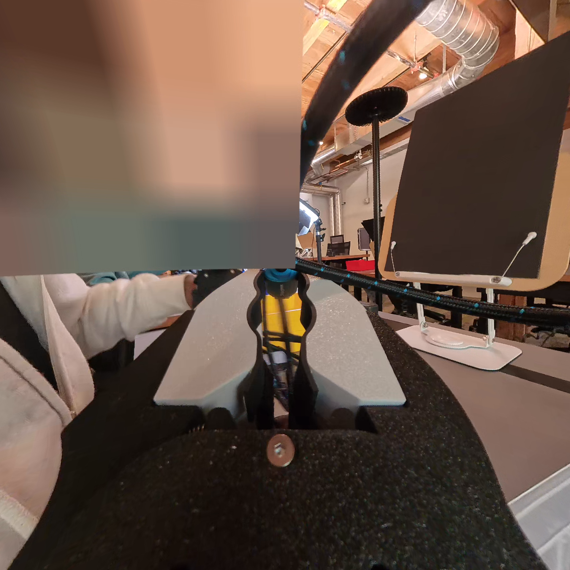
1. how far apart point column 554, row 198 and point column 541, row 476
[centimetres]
41.4 centimetres
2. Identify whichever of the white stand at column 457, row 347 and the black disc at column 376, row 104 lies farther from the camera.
The black disc
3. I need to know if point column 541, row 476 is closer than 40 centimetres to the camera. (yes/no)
Yes
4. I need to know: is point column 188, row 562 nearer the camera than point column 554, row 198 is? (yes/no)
Yes
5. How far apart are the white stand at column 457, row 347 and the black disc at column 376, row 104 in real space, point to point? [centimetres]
175.2 centimetres
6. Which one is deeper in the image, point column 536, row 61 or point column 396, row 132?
Point column 396, row 132
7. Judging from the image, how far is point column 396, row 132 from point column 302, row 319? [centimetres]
605.3 centimetres
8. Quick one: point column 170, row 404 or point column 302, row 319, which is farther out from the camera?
Point column 302, row 319
